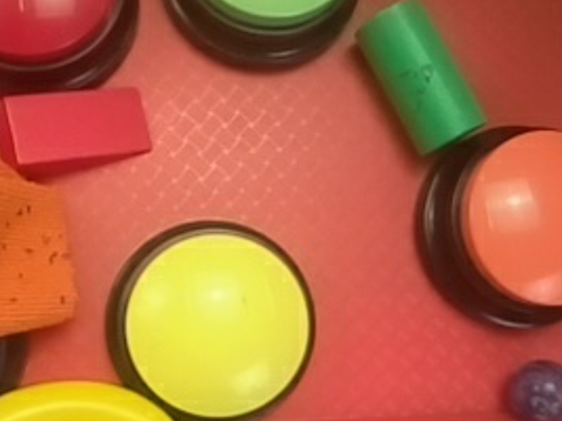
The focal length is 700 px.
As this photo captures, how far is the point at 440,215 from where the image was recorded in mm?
306

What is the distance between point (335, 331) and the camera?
11.99 inches

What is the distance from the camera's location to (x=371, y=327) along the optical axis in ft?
1.011

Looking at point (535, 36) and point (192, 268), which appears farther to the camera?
point (535, 36)

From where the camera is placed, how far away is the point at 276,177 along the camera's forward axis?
1.029ft

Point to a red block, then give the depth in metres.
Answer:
[70, 127], 0.287 metres

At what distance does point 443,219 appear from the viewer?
30.3 cm

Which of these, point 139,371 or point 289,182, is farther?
point 289,182

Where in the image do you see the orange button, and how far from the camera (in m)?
(546, 213), 0.295 m

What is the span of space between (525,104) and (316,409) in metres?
0.169

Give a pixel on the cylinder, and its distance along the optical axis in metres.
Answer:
(419,76), 0.304 metres

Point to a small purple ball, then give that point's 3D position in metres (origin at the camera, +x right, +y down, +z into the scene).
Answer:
(537, 396), at (0.109, 0.078, 0.305)

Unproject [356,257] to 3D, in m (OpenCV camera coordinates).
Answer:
(0.033, 0.020, 0.313)

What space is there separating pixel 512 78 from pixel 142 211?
0.181 meters

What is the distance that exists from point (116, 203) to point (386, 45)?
0.130m

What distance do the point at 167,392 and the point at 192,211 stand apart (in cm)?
8.2

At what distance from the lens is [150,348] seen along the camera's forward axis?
0.853 feet

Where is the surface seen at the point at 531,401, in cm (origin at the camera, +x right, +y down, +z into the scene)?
(10.7, 8.0, 30.5)

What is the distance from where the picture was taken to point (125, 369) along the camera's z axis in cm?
26.8

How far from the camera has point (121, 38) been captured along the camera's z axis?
0.300 meters
